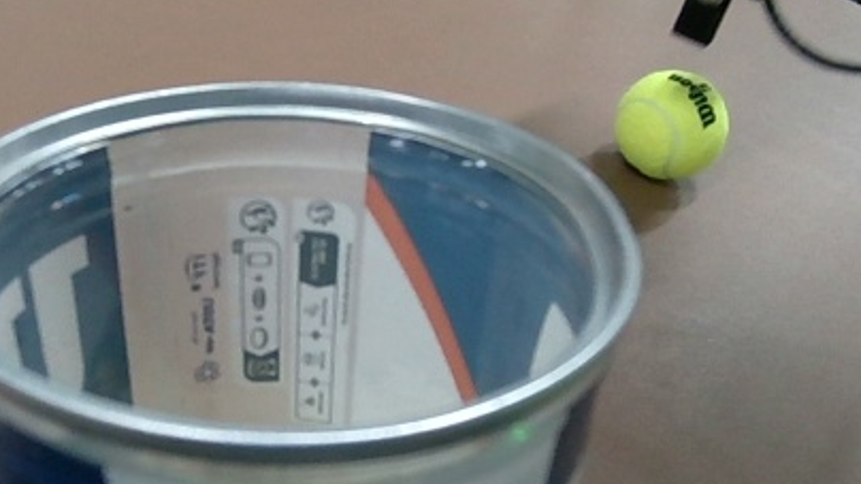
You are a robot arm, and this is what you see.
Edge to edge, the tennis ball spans 2.5 inches.
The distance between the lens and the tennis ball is 19.5 inches.
